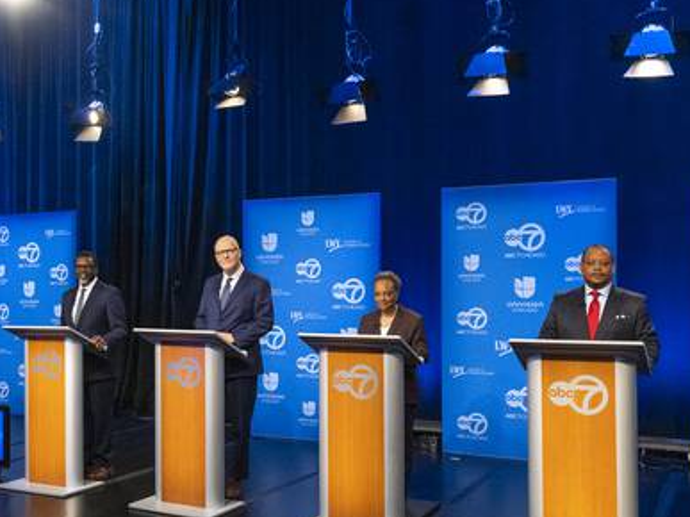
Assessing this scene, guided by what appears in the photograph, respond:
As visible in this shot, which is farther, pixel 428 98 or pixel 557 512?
pixel 428 98

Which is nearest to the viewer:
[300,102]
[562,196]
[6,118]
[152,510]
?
[152,510]

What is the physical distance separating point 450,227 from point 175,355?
9.99 ft

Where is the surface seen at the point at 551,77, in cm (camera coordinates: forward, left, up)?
(731, -178, 156)

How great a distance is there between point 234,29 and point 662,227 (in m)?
4.44

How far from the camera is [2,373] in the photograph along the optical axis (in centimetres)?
900

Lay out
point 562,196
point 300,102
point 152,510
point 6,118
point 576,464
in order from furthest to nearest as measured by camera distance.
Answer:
point 6,118 > point 300,102 > point 562,196 > point 152,510 > point 576,464

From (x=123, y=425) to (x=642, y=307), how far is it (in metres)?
5.63

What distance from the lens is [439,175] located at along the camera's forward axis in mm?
7615

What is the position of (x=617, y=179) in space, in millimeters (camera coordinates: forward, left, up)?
(6879, -2223, 636)

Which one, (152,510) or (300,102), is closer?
(152,510)

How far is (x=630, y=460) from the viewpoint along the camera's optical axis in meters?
3.69

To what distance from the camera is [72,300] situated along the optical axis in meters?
5.88

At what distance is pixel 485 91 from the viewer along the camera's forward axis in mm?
6176

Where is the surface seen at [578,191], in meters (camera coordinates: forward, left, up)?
(6.64, -1.84, 0.52)

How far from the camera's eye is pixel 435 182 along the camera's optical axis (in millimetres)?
7620

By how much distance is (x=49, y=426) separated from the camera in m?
5.29

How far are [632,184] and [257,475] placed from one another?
12.8 ft

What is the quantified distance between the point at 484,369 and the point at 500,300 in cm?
60

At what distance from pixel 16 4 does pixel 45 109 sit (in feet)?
4.60

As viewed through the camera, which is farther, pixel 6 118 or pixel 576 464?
pixel 6 118

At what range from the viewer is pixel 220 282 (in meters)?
5.51

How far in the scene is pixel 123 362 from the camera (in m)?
8.81
